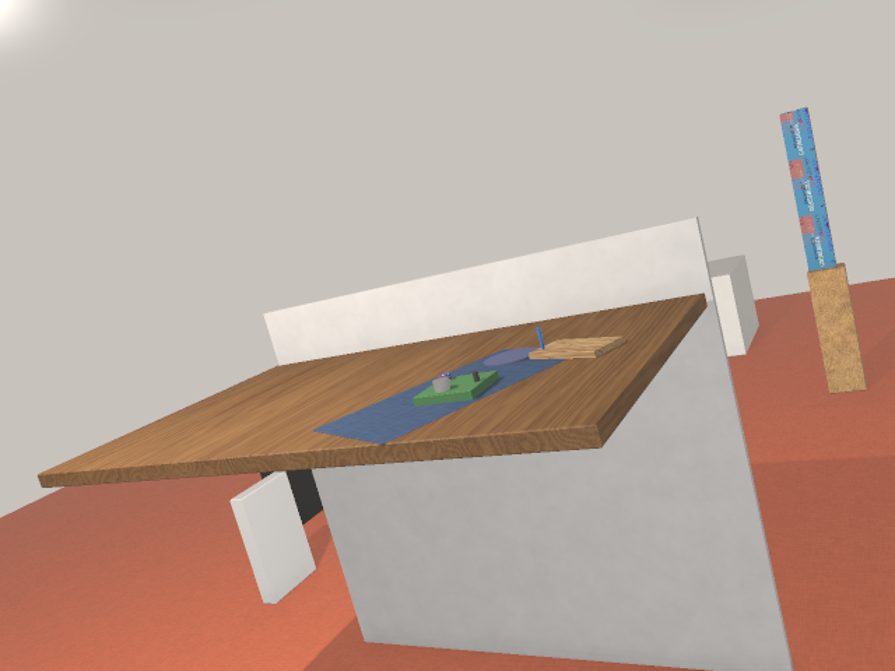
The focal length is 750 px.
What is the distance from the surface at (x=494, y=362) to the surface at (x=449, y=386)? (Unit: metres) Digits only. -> 0.170
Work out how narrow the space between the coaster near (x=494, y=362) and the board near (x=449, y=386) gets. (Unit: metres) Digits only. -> 0.079
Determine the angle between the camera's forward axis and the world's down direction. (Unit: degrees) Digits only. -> 81
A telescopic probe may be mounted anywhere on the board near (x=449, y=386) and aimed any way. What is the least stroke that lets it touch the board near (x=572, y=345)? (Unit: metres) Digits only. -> 0.097
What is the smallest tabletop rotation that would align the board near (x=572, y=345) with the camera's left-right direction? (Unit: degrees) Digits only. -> 49
